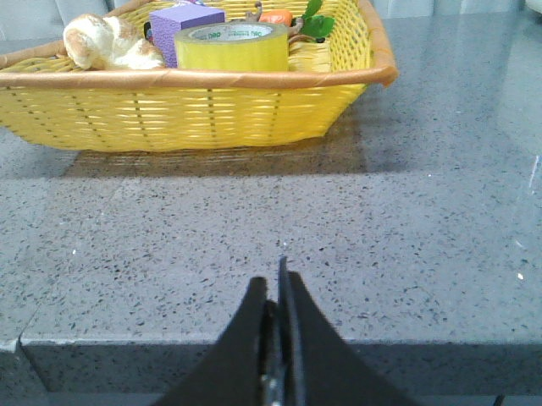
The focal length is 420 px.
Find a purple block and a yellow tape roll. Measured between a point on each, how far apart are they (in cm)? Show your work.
Purple block: at (176, 25), depth ≈ 43.0 cm
Yellow tape roll: at (233, 46), depth ≈ 36.0 cm
Gap in the image plane ≈ 7.8 cm
Depth gap = 43.0 − 36.0 = 7.0 cm
Total distance = √(gap in the image plane² + depth gap²) = √(7.8² + 7.0²) = 10.5 cm
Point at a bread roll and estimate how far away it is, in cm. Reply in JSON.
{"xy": [102, 44], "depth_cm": 39.1}
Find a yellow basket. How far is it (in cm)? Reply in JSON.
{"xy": [196, 111], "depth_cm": 26.2}
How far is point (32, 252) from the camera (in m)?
0.234
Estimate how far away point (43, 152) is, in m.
0.339
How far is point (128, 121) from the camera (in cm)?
27.2
